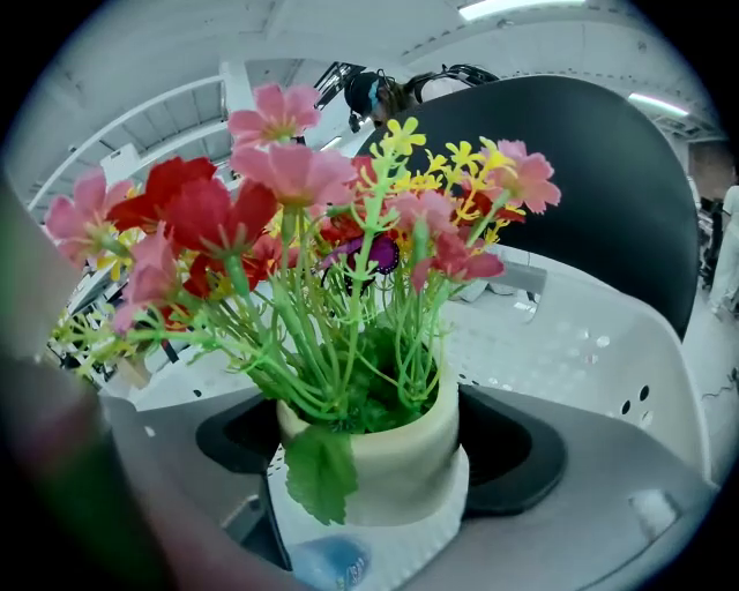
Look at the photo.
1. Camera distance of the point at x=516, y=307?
Around 83.4 cm
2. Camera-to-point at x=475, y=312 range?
Around 90.2 cm
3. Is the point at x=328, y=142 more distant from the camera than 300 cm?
Yes
